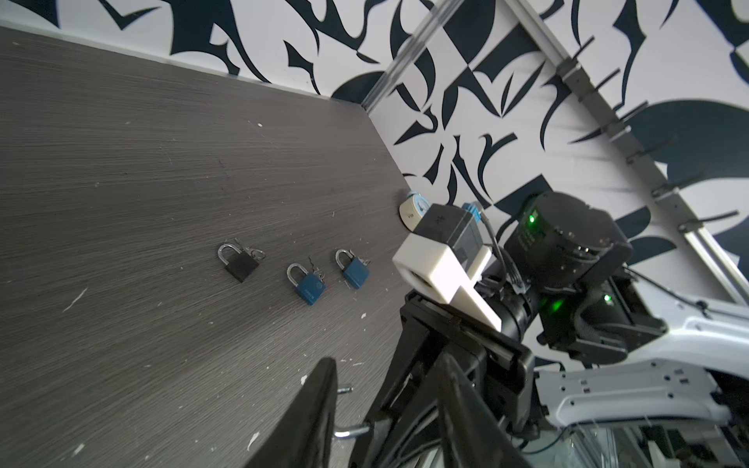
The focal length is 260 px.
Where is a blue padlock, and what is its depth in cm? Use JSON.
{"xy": [310, 288], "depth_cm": 39.6}
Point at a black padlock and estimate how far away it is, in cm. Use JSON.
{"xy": [243, 264], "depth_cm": 35.1}
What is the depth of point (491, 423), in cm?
6.4
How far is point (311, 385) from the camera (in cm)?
7.7
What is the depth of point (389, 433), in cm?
15.4
